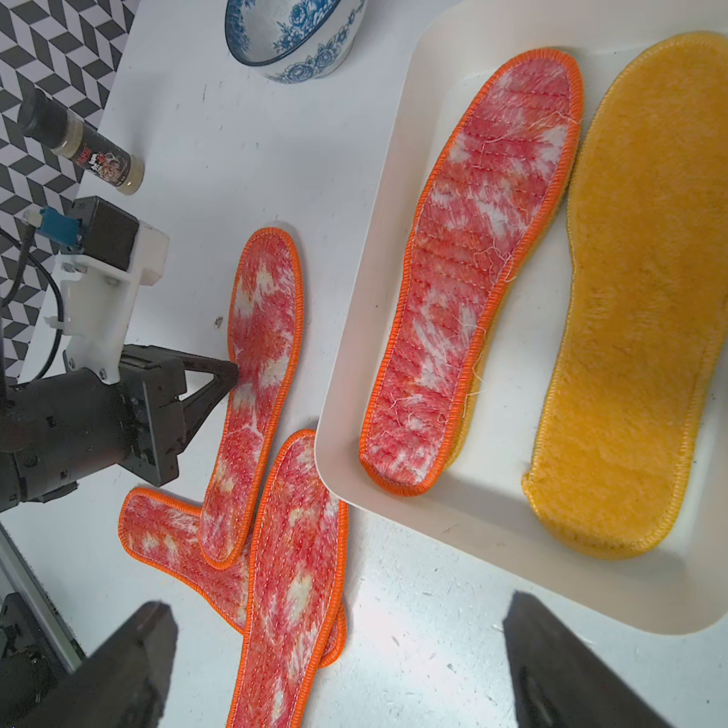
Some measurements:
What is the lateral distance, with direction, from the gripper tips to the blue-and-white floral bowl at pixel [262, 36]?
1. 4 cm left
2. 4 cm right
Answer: 1.
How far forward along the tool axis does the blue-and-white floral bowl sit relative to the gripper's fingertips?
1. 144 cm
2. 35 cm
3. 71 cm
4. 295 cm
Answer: 2.
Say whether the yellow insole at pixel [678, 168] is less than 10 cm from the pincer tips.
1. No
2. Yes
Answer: 1.
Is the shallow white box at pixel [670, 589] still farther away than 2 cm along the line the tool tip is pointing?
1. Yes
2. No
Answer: 1.
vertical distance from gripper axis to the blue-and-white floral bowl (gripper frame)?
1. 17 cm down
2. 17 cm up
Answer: 2.
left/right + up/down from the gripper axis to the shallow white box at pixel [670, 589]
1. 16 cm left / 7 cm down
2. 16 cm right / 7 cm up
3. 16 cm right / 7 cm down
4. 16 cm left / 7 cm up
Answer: 3.
